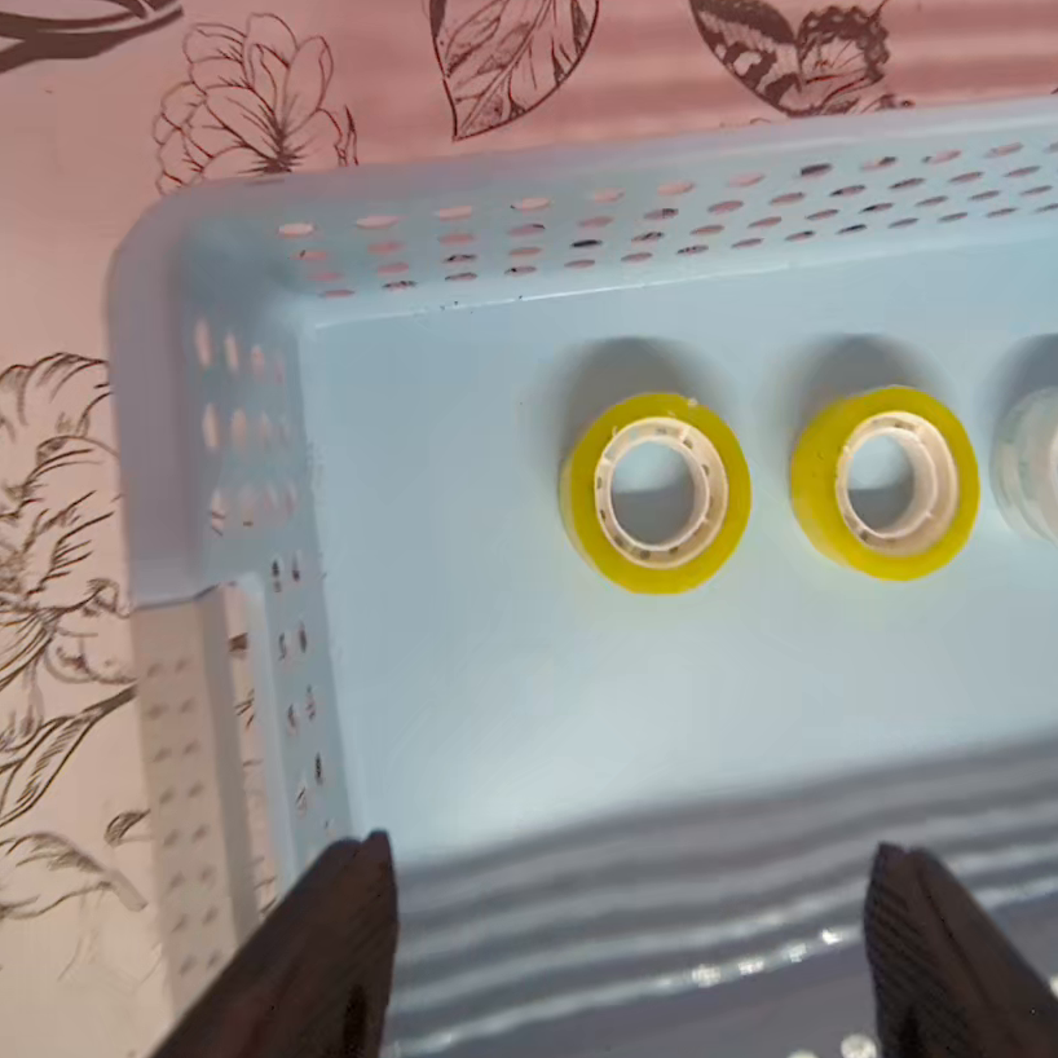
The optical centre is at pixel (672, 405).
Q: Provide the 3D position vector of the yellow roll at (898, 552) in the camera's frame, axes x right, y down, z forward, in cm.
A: 7.0, 3.8, 23.3
